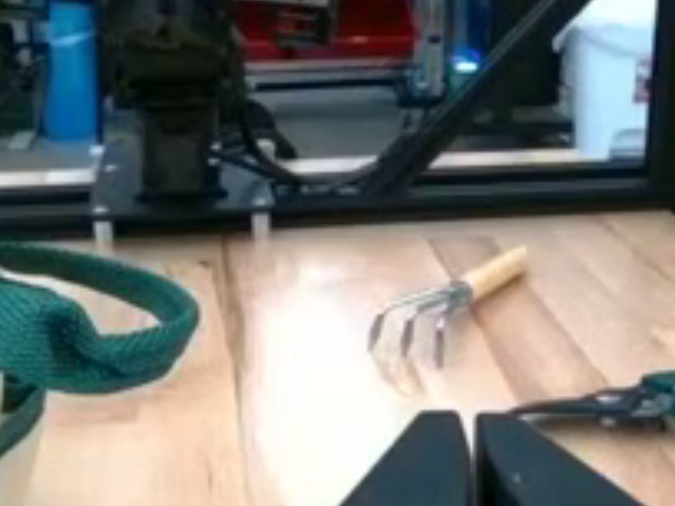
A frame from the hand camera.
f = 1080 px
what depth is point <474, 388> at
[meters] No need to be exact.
~0.53 meters.
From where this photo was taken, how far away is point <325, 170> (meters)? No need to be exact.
~0.79 meters.
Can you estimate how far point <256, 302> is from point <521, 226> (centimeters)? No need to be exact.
~23 centimeters.
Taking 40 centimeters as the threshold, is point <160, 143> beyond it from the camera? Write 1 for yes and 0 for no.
1
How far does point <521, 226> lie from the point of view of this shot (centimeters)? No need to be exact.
~76 centimeters.
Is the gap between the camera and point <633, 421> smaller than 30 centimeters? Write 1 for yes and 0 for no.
0
